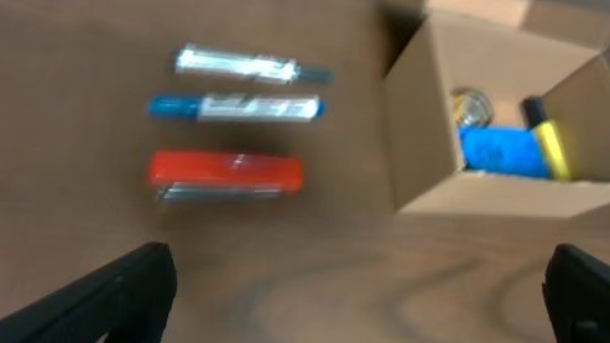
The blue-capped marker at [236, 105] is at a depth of 13 in.
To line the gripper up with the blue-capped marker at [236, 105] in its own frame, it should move 4 in left and 2 in down.
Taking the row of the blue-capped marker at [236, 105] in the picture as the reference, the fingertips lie below it.
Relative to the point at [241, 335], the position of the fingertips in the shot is higher.
